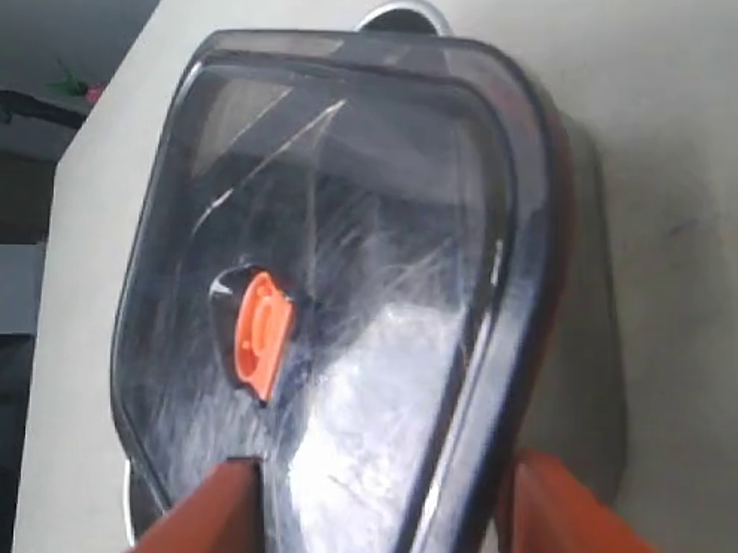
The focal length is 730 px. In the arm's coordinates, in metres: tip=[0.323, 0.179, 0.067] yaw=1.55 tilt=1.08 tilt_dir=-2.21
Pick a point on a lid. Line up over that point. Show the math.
Lid: at (336, 306)
Where the gripper would land: (431, 504)
Error right in the picture ≈ -0.035 m
Error up in the picture ≈ 0.040 m
Picture right, in the arm's axes = (cos(yaw), sin(yaw)) = (cos(1.55), sin(1.55)) = (0.021, 1.000)
Picture up, in the arm's axes = (-sin(yaw), cos(yaw)) = (-1.000, 0.021)
Move = error right × picture right + error up × picture up = -0.035 × (0.021, 1.000) + 0.040 × (-1.000, 0.021) = (-0.041, -0.034) m
New position = tip + move = (0.323, 0.179) + (-0.041, -0.034) = (0.282, 0.145) m
Length of the move = √((-0.041)² + (-0.034)²) = 0.053 m
Already lined up (within 0.02 m)? 0.053 ≥ 0.02, so no
